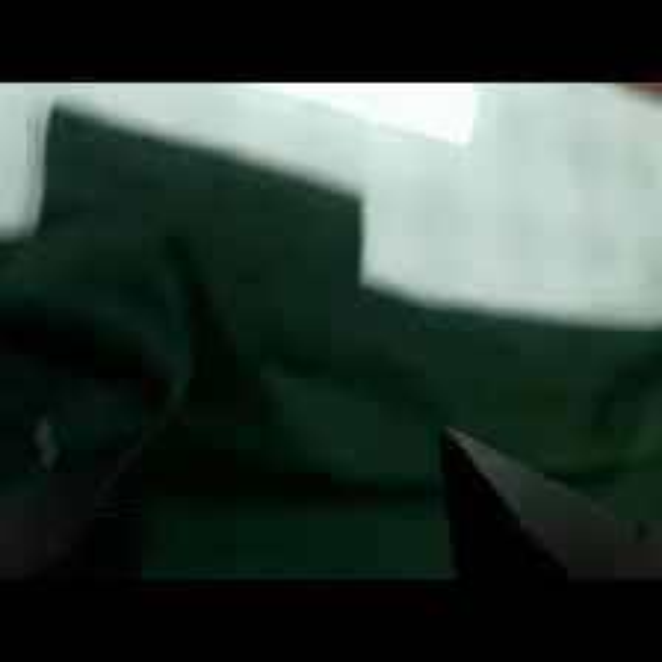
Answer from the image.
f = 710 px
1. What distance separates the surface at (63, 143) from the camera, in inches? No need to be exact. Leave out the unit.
12
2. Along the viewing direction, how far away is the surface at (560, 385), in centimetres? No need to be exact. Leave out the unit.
45
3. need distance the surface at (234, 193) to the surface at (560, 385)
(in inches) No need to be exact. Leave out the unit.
10
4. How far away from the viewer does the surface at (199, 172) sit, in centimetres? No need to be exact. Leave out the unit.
33
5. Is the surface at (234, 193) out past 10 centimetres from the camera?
yes
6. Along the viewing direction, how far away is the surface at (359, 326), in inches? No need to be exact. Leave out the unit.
15
